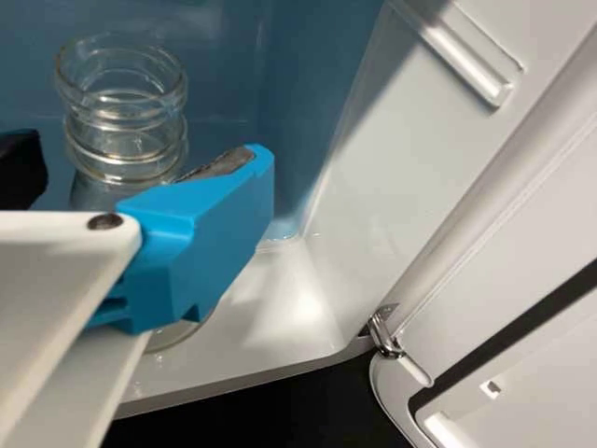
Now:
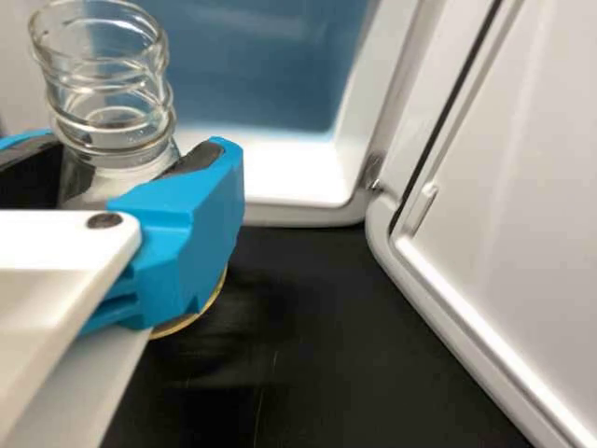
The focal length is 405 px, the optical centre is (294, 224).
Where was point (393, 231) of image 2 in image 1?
[422, 408]
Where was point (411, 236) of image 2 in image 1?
[449, 420]
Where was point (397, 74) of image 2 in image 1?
[442, 228]
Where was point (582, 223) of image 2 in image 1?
out of view
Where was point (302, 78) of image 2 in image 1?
[236, 118]
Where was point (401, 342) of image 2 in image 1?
out of view
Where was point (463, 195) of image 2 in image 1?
[554, 416]
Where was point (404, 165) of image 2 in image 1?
[444, 340]
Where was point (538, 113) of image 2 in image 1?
out of view
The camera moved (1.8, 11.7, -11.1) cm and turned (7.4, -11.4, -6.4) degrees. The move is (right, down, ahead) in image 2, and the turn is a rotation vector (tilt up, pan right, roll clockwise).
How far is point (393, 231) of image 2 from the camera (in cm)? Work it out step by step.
Match in image 1: (422, 408)
Lens distortion: small
Without the rotation = (422, 408) rotated by (-7.4, 11.4, 6.4) degrees = (503, 517)
Parallax in y = 517 - 231 = 286 px
Pixels from centre = 517 - 224 = 293 px
Depth = (focal length × move down - pixels from centre × move ahead) / parallax = (405 × 11.7 - 293 × (-11.1)) / 286 = (4738.5 - (-3252.3)) / 286 = 7990.8 / 286 = 27.9 cm
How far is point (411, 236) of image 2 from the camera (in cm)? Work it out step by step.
Match in image 1: (449, 420)
Lens distortion: small
Without the rotation = (449, 420) rotated by (-7.4, 11.4, 6.4) degrees = (537, 540)
Parallax in y = 540 - 236 = 304 px
Pixels from centre = 540 - 224 = 316 px
Depth = (focal length × move down - pixels from centre × move ahead) / parallax = (405 × 11.7 - 316 × (-11.1)) / 304 = (4738.5 - (-3507.6)) / 304 = 8246.1 / 304 = 27.1 cm
